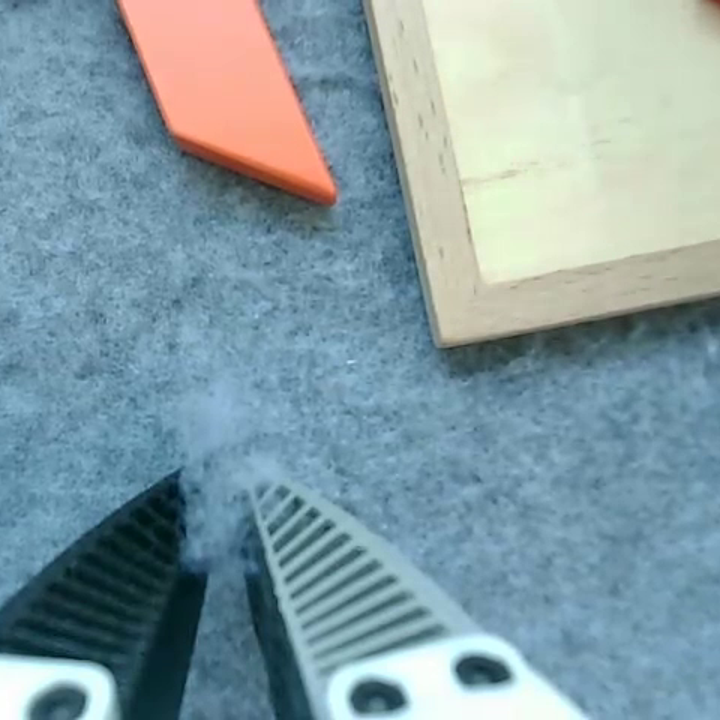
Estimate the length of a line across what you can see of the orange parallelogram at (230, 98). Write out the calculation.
Actual size ≈ 2.5 cm
Endpoints: (166, 126), (288, 75)
Size in pixels = √((288 - 166)² + (126 - 75)²) = 132 px
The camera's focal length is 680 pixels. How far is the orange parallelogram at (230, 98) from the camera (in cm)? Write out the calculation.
Distance = focal length · actual size / size in pixels = 680 · 2.5 / 132 = 12.9 cm
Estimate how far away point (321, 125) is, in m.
0.135
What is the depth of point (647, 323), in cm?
12.4
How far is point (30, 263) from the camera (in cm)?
14.0
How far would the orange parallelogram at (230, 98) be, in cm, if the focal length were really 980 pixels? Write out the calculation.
Distance = focal length · actual size / size in pixels = 980 · 2.5 / 132 = 18.6 cm
